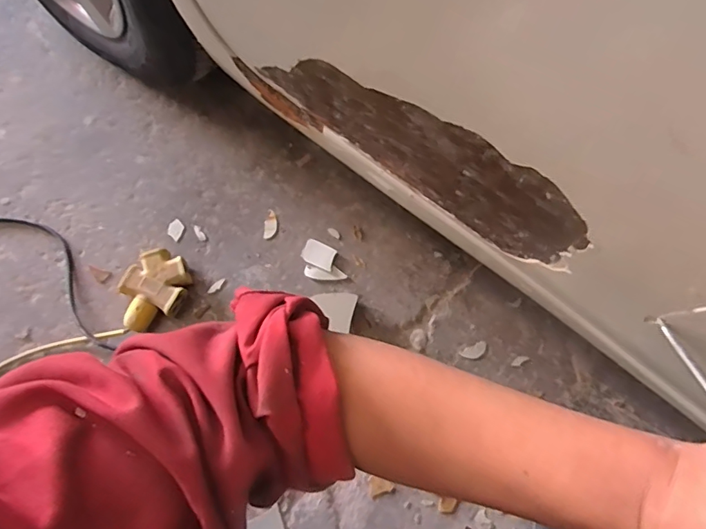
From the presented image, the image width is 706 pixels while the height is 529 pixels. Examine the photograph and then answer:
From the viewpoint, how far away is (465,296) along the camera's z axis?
72.4 centimetres

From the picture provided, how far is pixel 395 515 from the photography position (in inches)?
25.00

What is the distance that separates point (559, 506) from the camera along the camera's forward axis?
0.23 metres

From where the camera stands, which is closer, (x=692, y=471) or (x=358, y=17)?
(x=692, y=471)

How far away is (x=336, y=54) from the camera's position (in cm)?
63.8

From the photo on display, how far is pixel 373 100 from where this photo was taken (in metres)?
0.33

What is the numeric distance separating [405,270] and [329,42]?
0.33 m

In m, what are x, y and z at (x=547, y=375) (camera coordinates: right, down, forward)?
(0.269, 0.153, 0.691)

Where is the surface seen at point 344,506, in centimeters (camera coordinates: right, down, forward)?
(-1.0, 31.0, 64.1)

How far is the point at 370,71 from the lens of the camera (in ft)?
2.24

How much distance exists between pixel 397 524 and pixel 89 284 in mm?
537

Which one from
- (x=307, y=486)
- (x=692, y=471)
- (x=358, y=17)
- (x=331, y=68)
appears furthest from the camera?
(x=358, y=17)

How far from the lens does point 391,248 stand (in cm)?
73.6

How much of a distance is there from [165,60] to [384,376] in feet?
1.75

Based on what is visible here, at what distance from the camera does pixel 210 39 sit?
454 mm

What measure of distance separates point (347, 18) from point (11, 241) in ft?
1.92

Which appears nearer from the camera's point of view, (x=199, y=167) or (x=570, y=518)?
(x=570, y=518)

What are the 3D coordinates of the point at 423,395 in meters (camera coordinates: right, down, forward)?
(0.037, 0.068, 0.260)

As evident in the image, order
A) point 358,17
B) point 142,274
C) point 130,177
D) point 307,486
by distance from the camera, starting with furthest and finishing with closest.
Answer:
point 130,177, point 142,274, point 358,17, point 307,486

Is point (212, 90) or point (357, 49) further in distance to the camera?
point (212, 90)

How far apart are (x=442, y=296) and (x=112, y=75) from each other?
2.138ft

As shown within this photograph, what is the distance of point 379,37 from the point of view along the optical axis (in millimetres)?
649

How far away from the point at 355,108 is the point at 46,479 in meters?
0.29
